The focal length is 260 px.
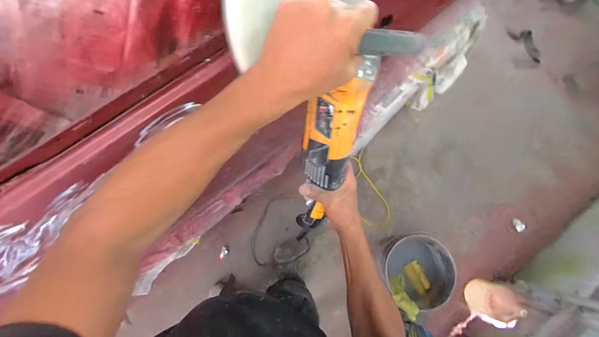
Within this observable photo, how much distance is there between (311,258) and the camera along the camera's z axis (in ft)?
4.438

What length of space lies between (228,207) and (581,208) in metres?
1.613

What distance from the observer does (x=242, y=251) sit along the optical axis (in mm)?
1381

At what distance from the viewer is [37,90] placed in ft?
1.469

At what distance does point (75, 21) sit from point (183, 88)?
0.161m

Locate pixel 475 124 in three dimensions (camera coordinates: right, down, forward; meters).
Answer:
(0.895, -0.226, 1.337)

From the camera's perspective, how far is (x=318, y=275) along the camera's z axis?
1.326 m

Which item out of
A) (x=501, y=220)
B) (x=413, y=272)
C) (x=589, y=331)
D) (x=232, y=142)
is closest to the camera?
(x=232, y=142)

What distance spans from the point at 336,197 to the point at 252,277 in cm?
107.2

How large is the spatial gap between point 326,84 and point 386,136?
1341mm

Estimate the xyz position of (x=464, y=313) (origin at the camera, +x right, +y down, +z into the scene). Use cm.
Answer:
(88.8, 77.9, 141.1)

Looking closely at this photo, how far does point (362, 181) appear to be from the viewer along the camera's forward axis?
1.392 m

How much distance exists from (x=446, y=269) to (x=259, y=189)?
3.131 feet

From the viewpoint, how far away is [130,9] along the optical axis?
37.3cm

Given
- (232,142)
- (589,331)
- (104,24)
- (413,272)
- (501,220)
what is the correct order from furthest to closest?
(501,220), (413,272), (589,331), (104,24), (232,142)

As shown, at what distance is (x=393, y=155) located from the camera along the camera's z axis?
1.513 metres

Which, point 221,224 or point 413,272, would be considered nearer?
point 413,272

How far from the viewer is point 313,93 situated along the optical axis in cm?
25.9

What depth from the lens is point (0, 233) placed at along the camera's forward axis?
0.370m

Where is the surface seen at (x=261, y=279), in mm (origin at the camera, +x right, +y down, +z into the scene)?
(-188, 557, 1318)

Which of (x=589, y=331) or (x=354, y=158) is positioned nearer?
(x=589, y=331)

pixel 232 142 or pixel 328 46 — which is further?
pixel 232 142

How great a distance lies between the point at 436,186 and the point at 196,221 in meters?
1.206
